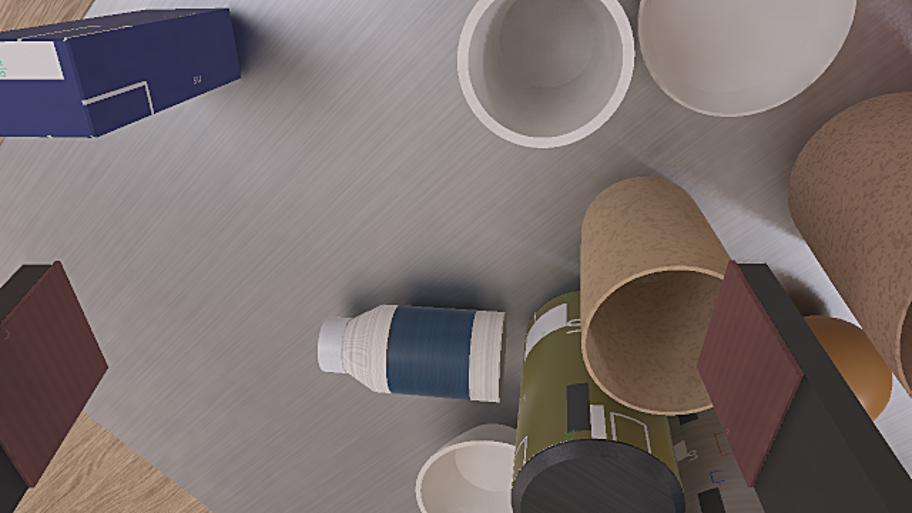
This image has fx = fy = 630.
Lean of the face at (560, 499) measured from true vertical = 90 deg
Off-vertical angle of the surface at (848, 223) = 3 deg
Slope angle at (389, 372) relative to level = 4 deg
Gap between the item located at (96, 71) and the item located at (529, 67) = 11.8 centimetres
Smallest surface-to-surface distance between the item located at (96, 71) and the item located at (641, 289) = 18.1 centimetres
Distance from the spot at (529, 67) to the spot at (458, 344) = 13.7 centimetres
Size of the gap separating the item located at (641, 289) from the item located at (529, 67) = 4.3 centimetres
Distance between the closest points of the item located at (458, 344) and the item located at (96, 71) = 12.9 centimetres
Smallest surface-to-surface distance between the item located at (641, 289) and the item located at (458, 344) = 4.8 centimetres
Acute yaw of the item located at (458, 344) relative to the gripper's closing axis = 1 deg
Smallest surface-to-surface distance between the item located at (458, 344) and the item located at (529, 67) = 10.6 centimetres
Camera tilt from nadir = 27 deg
